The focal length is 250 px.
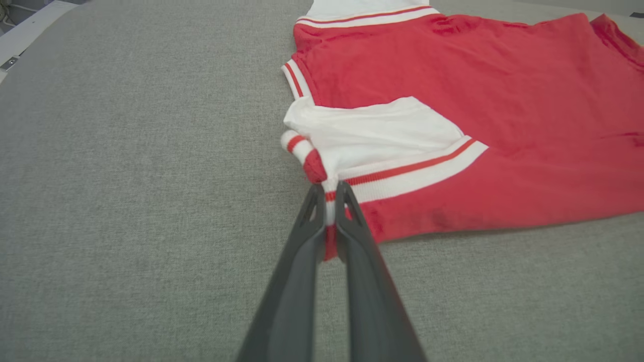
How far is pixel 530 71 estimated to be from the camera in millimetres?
238

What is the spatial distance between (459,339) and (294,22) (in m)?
0.293

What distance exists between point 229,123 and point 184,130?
32 millimetres

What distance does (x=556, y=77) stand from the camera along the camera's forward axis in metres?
0.238

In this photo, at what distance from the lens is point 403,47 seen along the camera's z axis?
0.234 meters

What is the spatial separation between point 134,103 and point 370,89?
0.622ft

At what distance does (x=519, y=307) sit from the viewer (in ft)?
0.484

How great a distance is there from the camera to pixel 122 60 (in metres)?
0.211

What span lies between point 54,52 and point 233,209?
254 mm

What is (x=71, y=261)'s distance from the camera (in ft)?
0.451

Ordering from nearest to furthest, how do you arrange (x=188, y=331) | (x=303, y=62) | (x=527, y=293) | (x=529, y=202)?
(x=188, y=331), (x=527, y=293), (x=529, y=202), (x=303, y=62)

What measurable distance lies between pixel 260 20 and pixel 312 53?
0.077 meters

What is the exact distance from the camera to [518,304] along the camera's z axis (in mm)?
148

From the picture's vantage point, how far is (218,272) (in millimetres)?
142

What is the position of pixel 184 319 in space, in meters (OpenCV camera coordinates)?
(-0.075, 0.081, 0.132)

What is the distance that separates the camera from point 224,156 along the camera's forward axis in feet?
0.564

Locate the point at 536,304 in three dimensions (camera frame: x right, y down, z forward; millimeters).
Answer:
(137, 85, 149)

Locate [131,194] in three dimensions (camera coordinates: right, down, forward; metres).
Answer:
(-0.124, 0.014, 0.156)

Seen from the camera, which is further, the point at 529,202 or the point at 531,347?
the point at 529,202

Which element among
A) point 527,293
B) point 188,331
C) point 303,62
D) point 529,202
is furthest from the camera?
point 303,62

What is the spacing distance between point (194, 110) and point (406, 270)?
0.189m

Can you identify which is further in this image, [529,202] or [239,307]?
[529,202]

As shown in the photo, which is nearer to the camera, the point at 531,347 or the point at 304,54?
the point at 531,347
